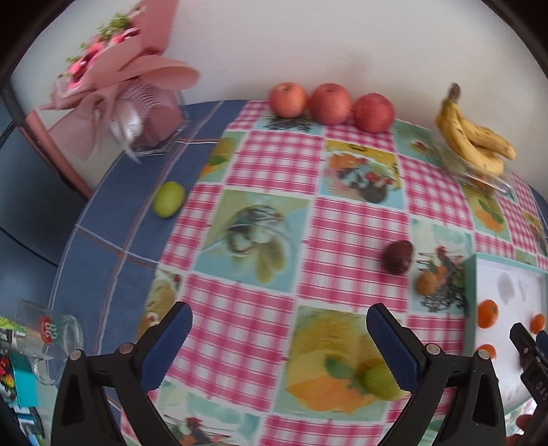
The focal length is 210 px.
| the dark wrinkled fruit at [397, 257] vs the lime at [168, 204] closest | dark wrinkled fruit |
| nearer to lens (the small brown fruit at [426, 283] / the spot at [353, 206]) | small brown fruit at [426, 283] |
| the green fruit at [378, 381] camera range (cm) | 13.6 |
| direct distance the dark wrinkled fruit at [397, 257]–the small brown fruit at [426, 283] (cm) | 4.6 |
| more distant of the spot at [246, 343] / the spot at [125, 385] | spot at [246, 343] |
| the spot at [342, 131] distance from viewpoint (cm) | 31.1 |
